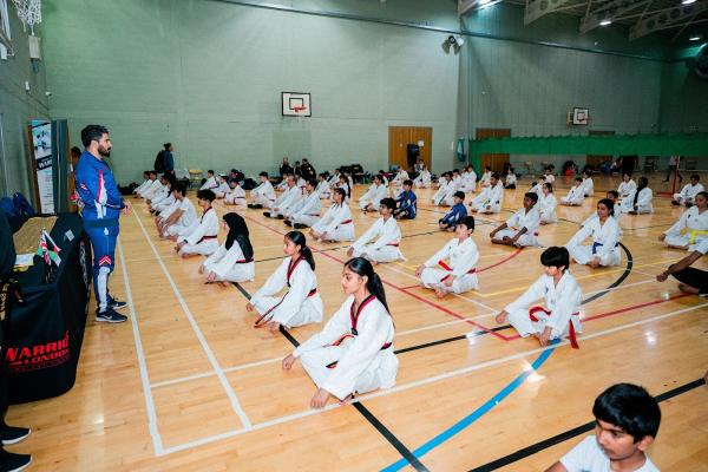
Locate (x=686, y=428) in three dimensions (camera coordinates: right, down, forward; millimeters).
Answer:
(2407, 1398, 3289)

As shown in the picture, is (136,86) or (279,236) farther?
(136,86)

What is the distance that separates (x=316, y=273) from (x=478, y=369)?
3789 mm

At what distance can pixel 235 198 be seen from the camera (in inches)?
615

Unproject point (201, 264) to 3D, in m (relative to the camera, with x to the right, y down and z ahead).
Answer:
(-2.55, 0.48, 7.57)

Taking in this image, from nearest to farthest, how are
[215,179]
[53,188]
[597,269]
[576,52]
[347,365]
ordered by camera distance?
[347,365] → [597,269] → [53,188] → [215,179] → [576,52]

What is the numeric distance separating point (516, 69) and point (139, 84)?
21.0 meters

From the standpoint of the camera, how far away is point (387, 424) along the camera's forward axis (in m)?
3.35

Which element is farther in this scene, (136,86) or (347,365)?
(136,86)

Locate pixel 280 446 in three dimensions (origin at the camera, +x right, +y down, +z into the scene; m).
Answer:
(-0.50, 1.43, 3.09)

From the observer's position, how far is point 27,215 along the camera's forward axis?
6.50 m

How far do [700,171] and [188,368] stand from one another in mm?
34059

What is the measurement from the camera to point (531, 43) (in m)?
27.6

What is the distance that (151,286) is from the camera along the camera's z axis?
6746 millimetres

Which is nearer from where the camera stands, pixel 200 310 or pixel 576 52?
pixel 200 310

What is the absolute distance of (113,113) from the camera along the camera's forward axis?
1784cm

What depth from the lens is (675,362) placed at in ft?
14.3

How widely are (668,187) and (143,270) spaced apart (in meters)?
23.6

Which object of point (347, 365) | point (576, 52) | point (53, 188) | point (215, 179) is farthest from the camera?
point (576, 52)

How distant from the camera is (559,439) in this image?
3168 mm

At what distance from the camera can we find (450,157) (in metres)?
26.2

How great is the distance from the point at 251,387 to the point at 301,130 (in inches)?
746

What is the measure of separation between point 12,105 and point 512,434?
10.6 m
